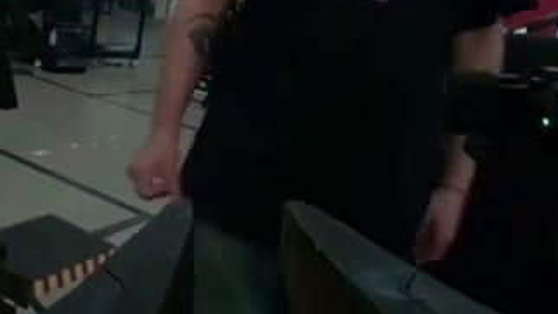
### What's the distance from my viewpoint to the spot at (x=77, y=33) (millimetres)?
5306

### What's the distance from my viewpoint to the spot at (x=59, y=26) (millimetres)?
5158

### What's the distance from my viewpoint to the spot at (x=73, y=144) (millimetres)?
3805

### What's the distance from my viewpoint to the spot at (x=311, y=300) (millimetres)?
91

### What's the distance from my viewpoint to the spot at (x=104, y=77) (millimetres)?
5751

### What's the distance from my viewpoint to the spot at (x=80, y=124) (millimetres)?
4312

